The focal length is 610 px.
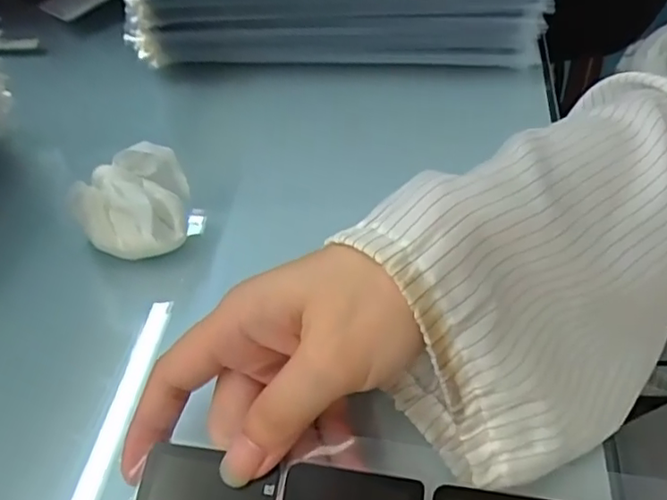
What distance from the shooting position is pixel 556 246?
8.92 inches

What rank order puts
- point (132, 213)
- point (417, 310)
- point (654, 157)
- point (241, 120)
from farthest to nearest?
point (241, 120) → point (132, 213) → point (654, 157) → point (417, 310)

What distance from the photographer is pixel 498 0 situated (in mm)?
393

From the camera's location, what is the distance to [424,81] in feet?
1.460

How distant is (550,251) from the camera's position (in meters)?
0.225

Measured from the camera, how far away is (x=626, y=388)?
0.256m

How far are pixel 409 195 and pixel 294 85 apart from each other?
26.5 centimetres

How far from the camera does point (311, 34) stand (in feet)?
1.353

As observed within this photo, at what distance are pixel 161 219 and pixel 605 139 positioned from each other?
21.6cm

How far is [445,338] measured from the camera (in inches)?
7.97

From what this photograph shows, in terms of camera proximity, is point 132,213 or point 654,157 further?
point 132,213

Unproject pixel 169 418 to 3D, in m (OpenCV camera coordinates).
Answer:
(-0.063, 0.064, 0.233)

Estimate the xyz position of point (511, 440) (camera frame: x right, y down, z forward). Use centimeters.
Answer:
(6.4, 6.9, 22.0)

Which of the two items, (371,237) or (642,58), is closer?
(371,237)

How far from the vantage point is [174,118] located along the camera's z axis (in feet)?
1.629

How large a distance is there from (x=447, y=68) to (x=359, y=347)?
290mm

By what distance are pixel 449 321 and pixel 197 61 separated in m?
0.319

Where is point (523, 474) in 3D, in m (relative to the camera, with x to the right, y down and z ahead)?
(0.069, 0.082, 0.223)

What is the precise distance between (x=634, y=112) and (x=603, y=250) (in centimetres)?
8.9

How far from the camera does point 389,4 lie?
398 mm

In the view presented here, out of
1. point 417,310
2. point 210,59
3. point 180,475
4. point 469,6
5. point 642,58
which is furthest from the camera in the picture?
point 642,58

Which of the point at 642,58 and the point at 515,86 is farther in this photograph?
the point at 642,58

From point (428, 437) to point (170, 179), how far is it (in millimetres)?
186
